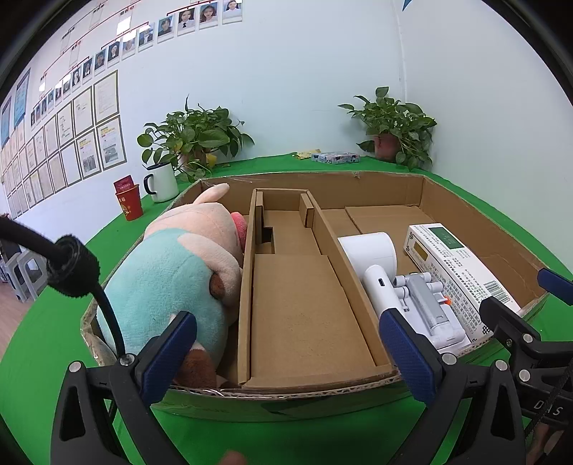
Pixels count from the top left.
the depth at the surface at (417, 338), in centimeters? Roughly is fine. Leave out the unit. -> 7
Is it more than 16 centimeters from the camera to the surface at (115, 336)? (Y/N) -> N.
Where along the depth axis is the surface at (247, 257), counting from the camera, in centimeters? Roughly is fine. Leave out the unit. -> 16
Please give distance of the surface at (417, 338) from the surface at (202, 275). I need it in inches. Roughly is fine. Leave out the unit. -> 5
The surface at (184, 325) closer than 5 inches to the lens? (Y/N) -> Y.
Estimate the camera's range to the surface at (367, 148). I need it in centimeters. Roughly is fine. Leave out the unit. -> 103
